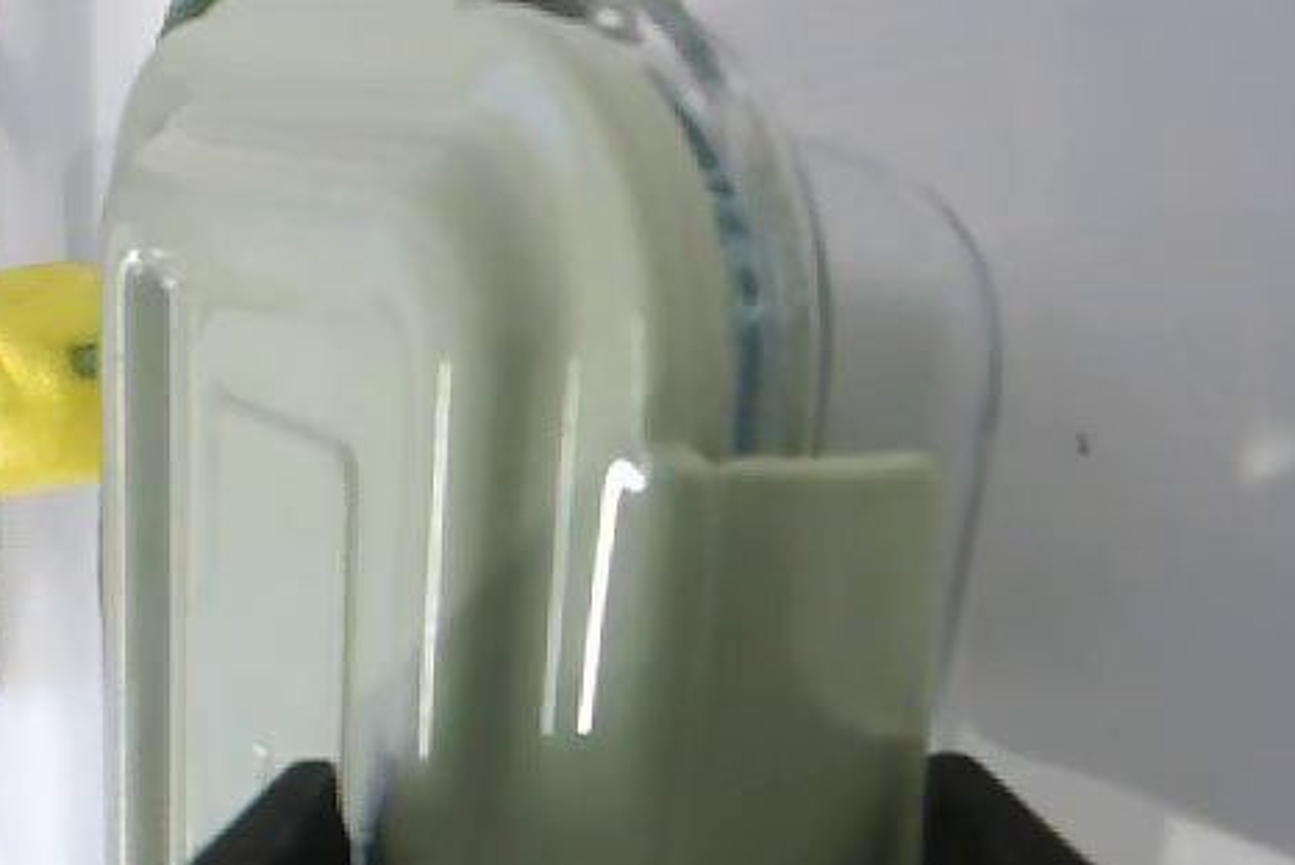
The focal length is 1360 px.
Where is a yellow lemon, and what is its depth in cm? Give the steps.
Position in the image: (9, 346)
Endpoints: (6, 271), (6, 490)
Size in the image = 490 - 271 = 219 px
True size ≈ 4.4 cm
Distance from the camera = focal length × true size / size in the image = 1360 × 4.4 / 219 = 27.3 cm
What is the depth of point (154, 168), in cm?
13.4
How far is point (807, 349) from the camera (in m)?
0.09
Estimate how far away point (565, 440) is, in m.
0.09
